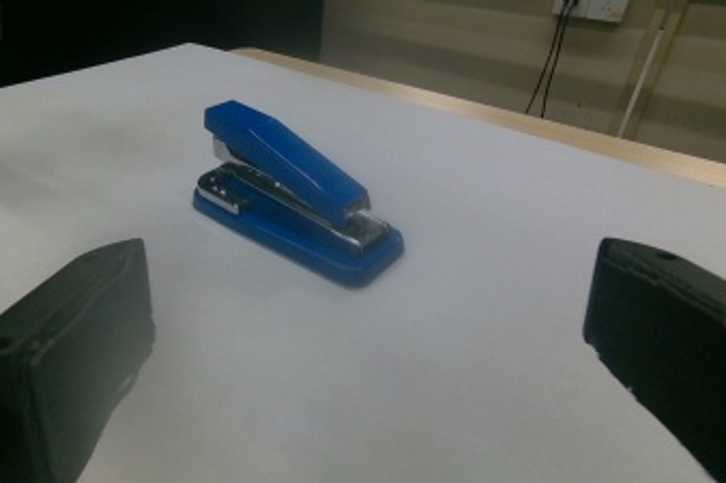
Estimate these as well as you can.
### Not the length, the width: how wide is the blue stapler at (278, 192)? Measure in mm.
57 millimeters, roughly.

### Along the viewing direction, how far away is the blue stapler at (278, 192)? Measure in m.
About 0.266 meters.

